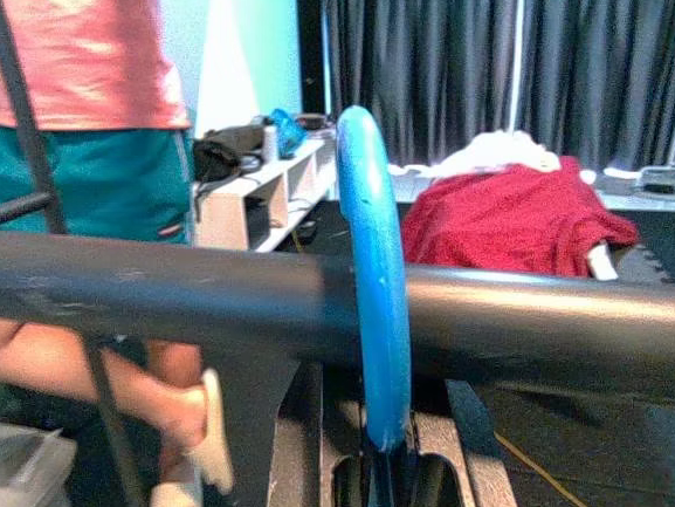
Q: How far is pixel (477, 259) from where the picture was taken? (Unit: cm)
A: 106.6 cm
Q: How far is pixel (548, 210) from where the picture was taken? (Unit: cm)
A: 115.4 cm
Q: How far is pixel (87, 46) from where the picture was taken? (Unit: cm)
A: 70.8 cm
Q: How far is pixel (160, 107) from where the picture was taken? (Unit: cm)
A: 80.3 cm
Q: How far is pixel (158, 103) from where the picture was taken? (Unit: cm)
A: 80.1 cm
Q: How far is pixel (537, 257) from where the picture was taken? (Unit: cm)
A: 105.6 cm
